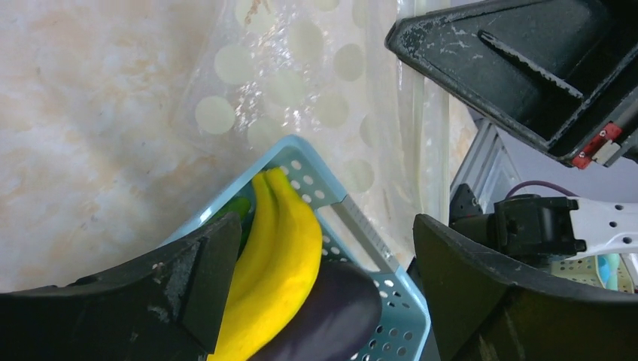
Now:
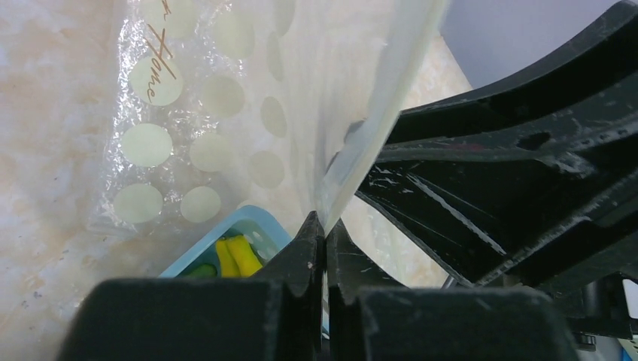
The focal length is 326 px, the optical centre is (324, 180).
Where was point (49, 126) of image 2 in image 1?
[91, 64]
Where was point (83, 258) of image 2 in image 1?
[130, 188]
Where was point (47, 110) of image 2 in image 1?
[88, 48]
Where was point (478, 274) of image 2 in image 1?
moved
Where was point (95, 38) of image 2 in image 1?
out of view
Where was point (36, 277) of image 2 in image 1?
[92, 203]
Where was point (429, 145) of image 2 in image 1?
moved
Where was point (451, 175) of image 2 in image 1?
moved
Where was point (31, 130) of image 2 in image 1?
[76, 66]
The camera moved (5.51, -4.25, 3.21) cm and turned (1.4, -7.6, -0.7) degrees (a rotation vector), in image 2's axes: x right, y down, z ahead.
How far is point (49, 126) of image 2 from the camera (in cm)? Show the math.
Match in image 1: (91, 64)
Lens distortion: small
With the camera's turn undone = (91, 64) rotated by (-1.4, 7.6, 0.7) degrees = (154, 79)
Shift in x = 154 − 49 = 105 px
Pixels from centre = 154 − 324 = -170 px
Depth = (focal length × move right − pixels from centre × move ahead) ÷ shift = (326 × 5.51 − (-170) × 3.21) ÷ 105 = (1796.26 − (-545.7)) ÷ 105 = 2341.96 ÷ 105 = 22.3 cm
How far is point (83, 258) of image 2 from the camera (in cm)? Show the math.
Match in image 1: (130, 188)
Lens distortion: small
With the camera's turn undone = (130, 188) rotated by (-1.4, 7.6, 0.7) degrees = (184, 193)
Shift in x = 184 − 83 = 101 px
Pixels from centre = 184 − 324 = -140 px
Depth = (focal length × move right − pixels from centre × move ahead) ÷ shift = (326 × 5.51 − (-140) × 3.21) ÷ 101 = (1796.26 − (-449.4)) ÷ 101 = 2245.66 ÷ 101 = 22.2 cm
